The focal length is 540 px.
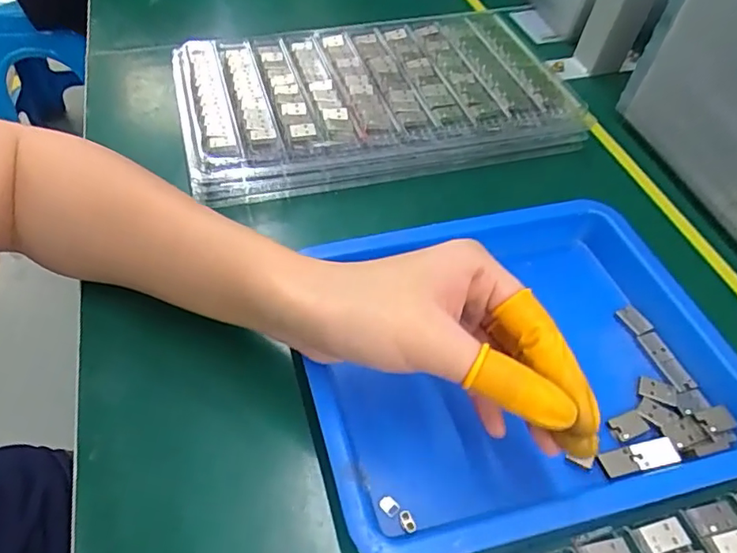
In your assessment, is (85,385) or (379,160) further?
(379,160)

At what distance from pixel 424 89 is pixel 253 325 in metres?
0.255

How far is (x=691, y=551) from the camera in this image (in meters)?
0.254

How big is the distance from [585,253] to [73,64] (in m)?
1.237

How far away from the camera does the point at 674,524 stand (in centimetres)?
26.0

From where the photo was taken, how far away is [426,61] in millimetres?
446

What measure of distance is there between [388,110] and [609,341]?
215 millimetres

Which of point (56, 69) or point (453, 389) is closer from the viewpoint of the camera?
point (453, 389)

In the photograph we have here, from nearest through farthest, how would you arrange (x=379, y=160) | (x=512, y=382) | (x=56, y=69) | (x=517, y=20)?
(x=512, y=382) < (x=379, y=160) < (x=517, y=20) < (x=56, y=69)

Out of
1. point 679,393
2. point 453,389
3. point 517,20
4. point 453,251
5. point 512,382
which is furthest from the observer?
point 517,20

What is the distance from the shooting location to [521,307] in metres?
0.230

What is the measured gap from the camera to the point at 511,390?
21.2 centimetres

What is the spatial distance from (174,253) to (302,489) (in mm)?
130

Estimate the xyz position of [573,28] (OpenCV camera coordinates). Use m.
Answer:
(0.186, -0.228, 0.519)

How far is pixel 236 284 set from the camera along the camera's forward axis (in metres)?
0.239

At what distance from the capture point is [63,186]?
0.285 metres

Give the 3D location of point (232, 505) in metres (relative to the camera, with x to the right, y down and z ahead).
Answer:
(-0.064, 0.108, 0.250)

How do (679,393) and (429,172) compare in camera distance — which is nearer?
(679,393)

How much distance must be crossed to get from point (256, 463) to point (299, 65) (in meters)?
0.316

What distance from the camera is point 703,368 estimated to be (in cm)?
34.1

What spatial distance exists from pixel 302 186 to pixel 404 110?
98mm

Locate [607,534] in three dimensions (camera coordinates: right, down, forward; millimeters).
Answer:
(105, 115, 255)

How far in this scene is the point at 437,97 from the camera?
413mm
